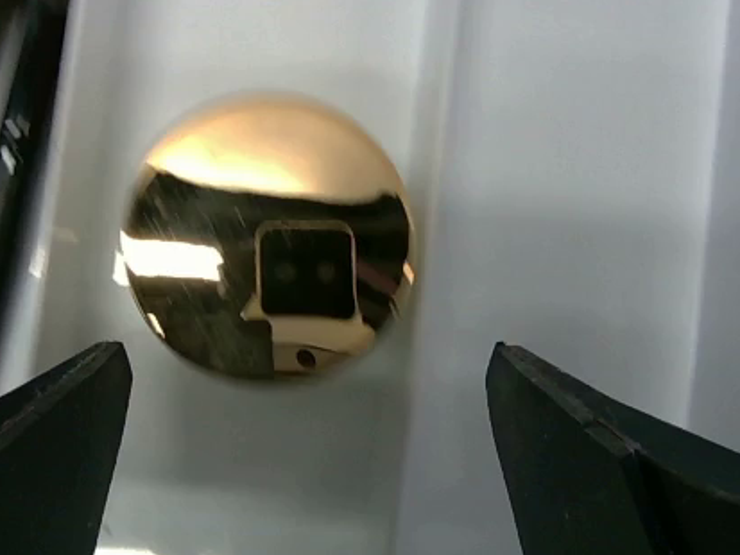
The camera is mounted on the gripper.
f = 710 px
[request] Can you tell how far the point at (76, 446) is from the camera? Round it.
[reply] 5 inches
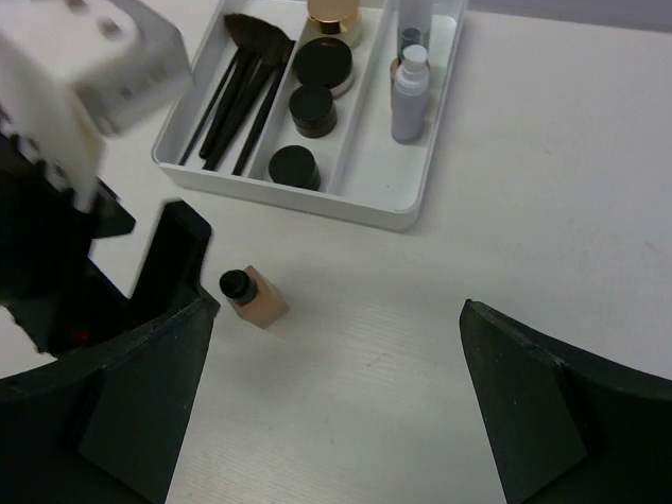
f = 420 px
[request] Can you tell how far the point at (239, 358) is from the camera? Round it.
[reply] 15 inches
